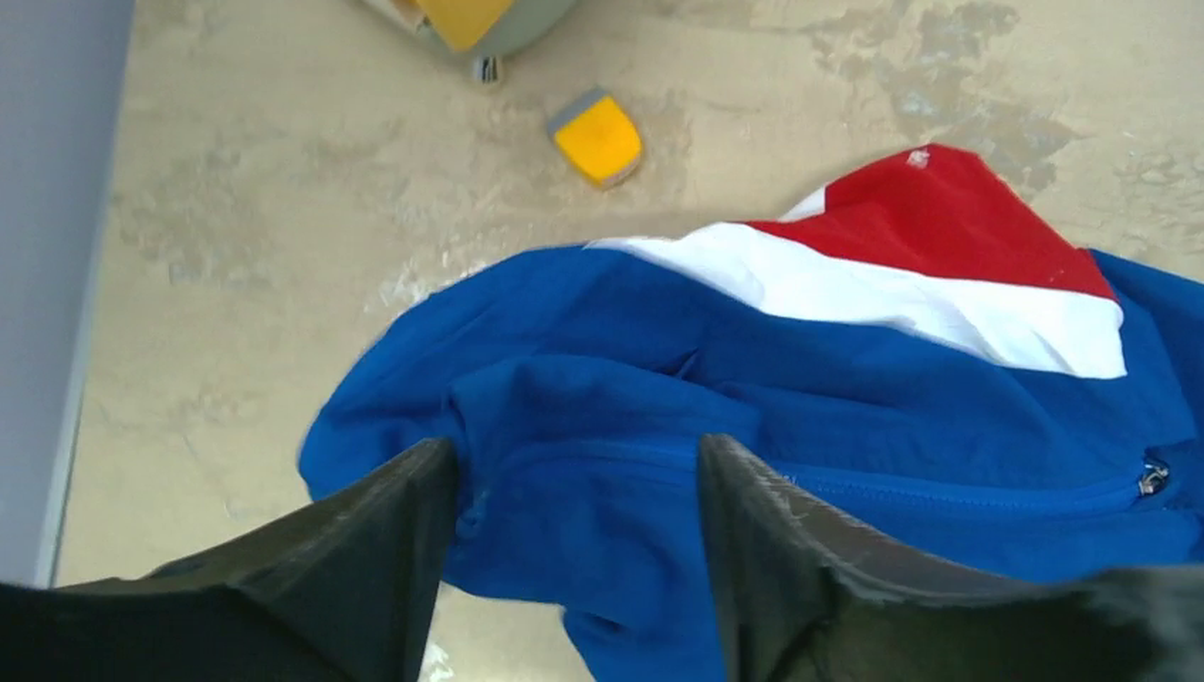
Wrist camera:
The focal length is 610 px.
the small yellow block at column 598, row 138 physical width (cm)	4.6
